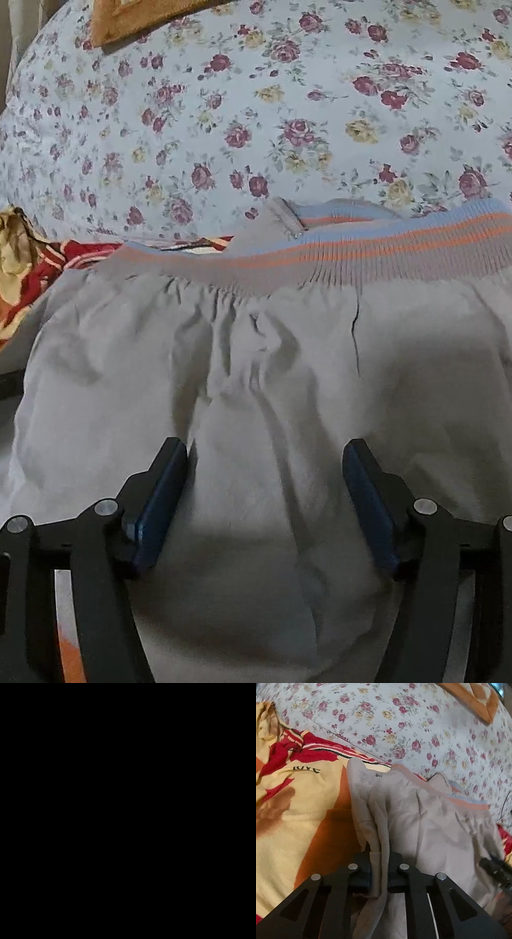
camera to the beige garment at pixel x=423, y=821 distance pls
The camera is 13.6 cm from the beige garment at pixel x=423, y=821.

Is point x=295, y=822 nearer than 5 cm to the camera or not?
No

Which one is farther, camera-wise: point x=426, y=886 or point x=277, y=784?
Point x=277, y=784, by depth.

